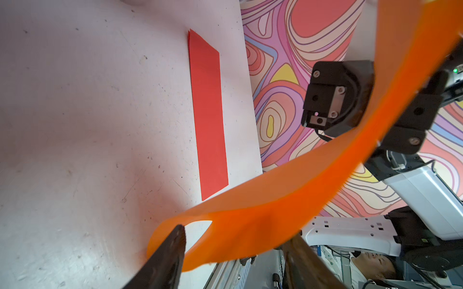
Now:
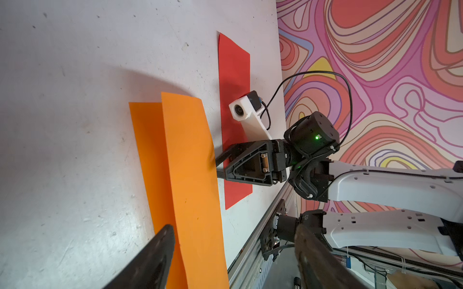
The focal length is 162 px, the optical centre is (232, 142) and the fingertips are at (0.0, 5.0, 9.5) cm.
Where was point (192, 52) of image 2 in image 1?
[152, 65]
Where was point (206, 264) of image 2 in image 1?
out of view
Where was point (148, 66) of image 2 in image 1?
[98, 85]
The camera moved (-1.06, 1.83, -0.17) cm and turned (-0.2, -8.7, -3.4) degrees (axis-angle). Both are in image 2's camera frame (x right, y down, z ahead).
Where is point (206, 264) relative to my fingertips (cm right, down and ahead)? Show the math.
In image 1: out of view, so can't triangulate
Depth by eye ≈ 19.5 cm
Right of the camera ≈ -3.1 cm
Down from the camera ≈ 13.9 cm
Offset = (right, down, depth) - fingertips = (-3.1, 13.9, 19.5) - (0.0, 5.0, 9.5) = (-3.1, 8.9, 10.0) cm
Would closing now pinch that exact spot? no
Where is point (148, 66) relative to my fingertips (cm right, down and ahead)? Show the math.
In image 1: (98, 85)
Lens distortion: small, but non-square pixels can throw off triangulation
Depth by eye ≈ 17.8 cm
Right of the camera ≈ -9.2 cm
Down from the camera ≈ -7.8 cm
Offset = (right, down, depth) - fingertips = (-9.2, -7.8, 17.8) - (0.0, 5.0, 9.5) = (-9.2, -12.8, 8.3) cm
Would closing now pinch that exact spot? no
